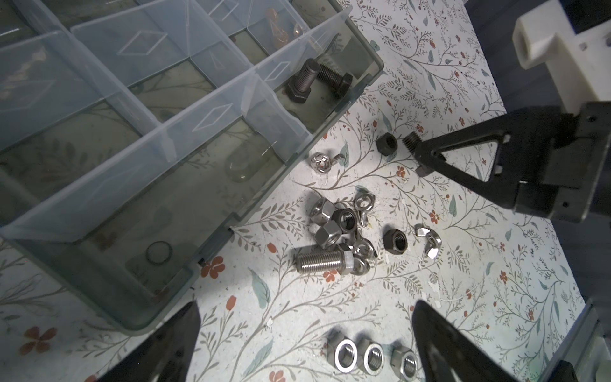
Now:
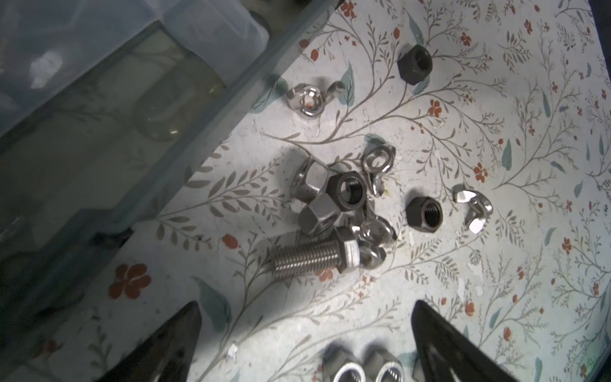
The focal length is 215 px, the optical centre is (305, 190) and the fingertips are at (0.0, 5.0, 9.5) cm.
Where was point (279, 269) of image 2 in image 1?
[303, 267]
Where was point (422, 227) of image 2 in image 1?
[393, 249]
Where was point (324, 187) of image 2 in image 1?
[331, 217]
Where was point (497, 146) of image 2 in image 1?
[445, 199]
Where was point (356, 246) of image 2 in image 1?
[351, 255]
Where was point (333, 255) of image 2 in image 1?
[337, 261]
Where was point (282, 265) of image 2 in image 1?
[305, 264]
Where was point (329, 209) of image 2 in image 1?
[336, 229]
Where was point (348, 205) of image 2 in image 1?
[346, 229]
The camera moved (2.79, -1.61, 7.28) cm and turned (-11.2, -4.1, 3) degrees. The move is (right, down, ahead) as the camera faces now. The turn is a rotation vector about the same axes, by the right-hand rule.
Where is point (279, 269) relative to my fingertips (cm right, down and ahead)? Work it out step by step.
Same point in image 1: (303, 267)
Lens distortion: small
Without the rotation = (303, 267) rotated by (11.2, 4.1, -3) degrees = (321, 222)
Parallax in y = 222 - 269 = -47 px
Pixels from centre = 222 - 190 = 32 px
Depth = (focal length * move down - pixels from centre * move ahead) / parallax = (215 * (-1.61) - 32 * 7.28) / (-47) = (-346.15 - 232.96) / (-47) = -579.11 / (-47) = 12.3 cm
Right of the camera: about -1.5 cm
Down from the camera: about 4.2 cm
Offset = (right, down, depth) - fingertips = (-1.5, 4.2, 12.3) - (0.0, 5.0, 9.5) = (-1.5, -0.8, 2.8) cm
Is that point where the fingertips would close? no
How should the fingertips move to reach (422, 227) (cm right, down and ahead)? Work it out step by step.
Same point in image 1: (393, 249)
Lens distortion: small, but non-square pixels can throw off triangulation
Depth by eye: about 15.5 cm
Right of the camera: about 8.5 cm
Down from the camera: about 2.5 cm
Offset = (right, down, depth) - fingertips = (8.5, 2.5, 15.5) - (0.0, 5.0, 9.5) = (8.5, -2.5, 6.0) cm
Is that point where the fingertips would close? no
